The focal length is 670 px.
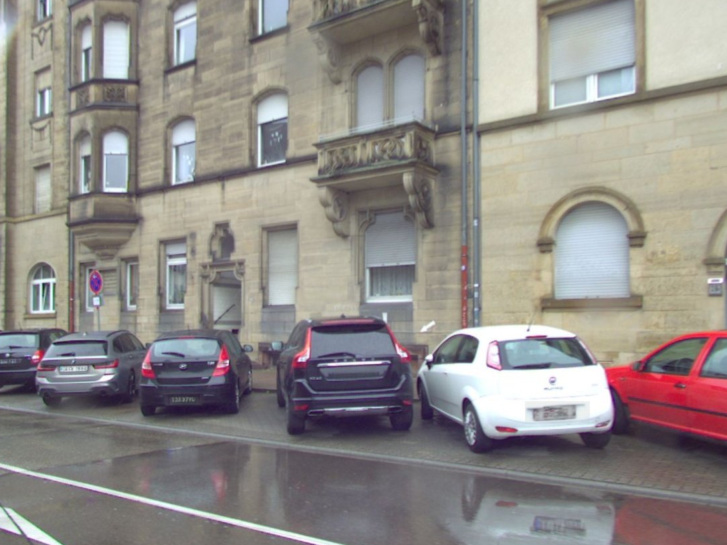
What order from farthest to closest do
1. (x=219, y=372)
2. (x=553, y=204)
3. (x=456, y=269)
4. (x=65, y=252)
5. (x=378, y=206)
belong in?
(x=65, y=252)
(x=378, y=206)
(x=456, y=269)
(x=553, y=204)
(x=219, y=372)

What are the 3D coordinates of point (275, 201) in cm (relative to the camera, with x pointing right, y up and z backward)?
(-237, 185, -1785)

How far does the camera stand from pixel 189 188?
64.3 ft

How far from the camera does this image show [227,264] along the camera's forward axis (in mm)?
18807

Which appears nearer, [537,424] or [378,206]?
[537,424]

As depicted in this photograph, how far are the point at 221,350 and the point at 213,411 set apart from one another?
1.05 metres

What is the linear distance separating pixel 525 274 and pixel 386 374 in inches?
240

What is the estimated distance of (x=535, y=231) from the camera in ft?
46.7

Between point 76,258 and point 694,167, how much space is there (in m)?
18.5

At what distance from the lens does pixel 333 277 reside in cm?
1673

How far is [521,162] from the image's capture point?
1450cm

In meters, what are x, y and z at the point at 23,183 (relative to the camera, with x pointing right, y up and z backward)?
(-13.14, 3.40, -24.56)

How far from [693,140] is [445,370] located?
687 centimetres

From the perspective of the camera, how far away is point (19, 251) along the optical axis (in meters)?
24.5

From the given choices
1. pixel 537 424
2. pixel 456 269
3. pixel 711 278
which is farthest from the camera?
pixel 456 269

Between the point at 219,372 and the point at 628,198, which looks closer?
the point at 219,372

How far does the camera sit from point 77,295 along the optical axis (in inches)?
882

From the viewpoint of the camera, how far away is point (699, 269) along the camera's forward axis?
1271cm

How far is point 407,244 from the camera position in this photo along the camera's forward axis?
1598 cm

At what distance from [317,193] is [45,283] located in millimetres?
14006

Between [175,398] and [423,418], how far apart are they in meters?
4.09

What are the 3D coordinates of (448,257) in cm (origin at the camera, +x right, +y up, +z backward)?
(182, 31, -1514)

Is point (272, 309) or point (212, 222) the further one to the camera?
point (212, 222)
